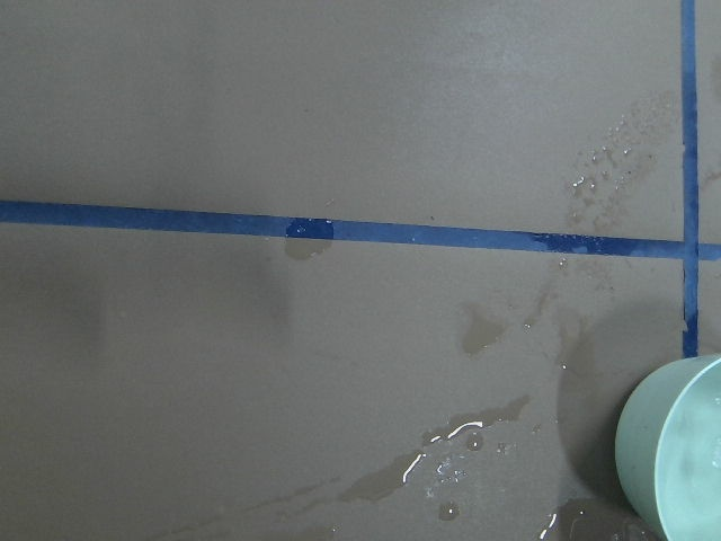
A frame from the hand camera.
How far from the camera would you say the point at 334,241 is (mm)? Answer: 259 millimetres
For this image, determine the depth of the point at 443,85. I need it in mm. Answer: 272 millimetres
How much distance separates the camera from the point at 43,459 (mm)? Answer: 229 millimetres
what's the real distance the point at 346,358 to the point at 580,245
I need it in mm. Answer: 142 millimetres
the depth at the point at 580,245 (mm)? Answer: 286 millimetres
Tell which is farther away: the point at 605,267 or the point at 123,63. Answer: the point at 605,267
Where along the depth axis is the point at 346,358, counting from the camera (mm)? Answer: 258 millimetres
